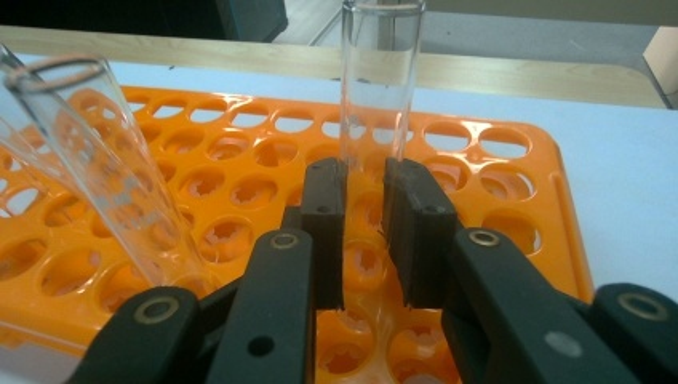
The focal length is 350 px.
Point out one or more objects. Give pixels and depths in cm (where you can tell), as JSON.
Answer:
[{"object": "rack", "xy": [242, 183], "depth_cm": 13.6}, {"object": "upright glass test tube", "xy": [381, 88]}]

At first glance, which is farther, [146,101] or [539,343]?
[146,101]

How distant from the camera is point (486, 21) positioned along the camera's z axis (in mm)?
1928

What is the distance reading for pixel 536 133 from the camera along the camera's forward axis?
14.5 cm

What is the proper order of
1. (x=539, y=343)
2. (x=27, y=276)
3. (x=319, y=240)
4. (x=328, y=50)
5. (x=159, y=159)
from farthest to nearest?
(x=328, y=50) > (x=159, y=159) > (x=27, y=276) > (x=319, y=240) > (x=539, y=343)

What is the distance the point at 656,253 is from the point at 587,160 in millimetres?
63

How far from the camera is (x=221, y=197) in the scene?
0.130 m

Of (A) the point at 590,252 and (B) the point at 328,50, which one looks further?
(B) the point at 328,50

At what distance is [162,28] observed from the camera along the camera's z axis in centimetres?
126.8

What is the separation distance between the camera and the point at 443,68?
1.052ft

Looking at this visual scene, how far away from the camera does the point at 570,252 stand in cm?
10.7

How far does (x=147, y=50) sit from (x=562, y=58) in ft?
5.869

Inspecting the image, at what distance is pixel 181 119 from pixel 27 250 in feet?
0.260

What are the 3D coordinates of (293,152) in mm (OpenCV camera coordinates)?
(-19, -17, 149)

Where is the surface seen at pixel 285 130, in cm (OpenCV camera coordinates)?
(-2.5, -2.9, 16.3)

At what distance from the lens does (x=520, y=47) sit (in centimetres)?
169.1

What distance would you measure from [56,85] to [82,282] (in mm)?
81

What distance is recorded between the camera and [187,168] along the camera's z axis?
0.465ft
